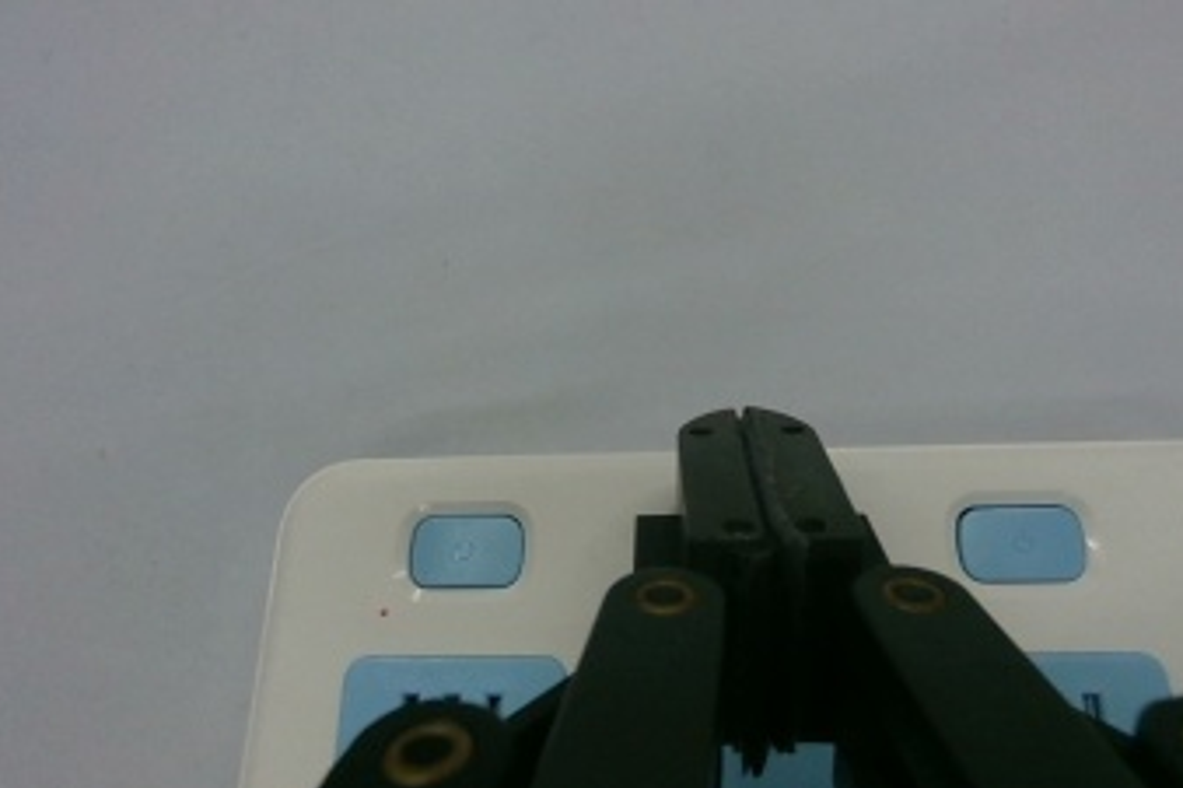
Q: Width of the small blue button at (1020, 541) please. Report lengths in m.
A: 0.011 m
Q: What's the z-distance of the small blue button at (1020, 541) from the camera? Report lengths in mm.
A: 112 mm
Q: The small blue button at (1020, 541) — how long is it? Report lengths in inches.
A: 0.7 in
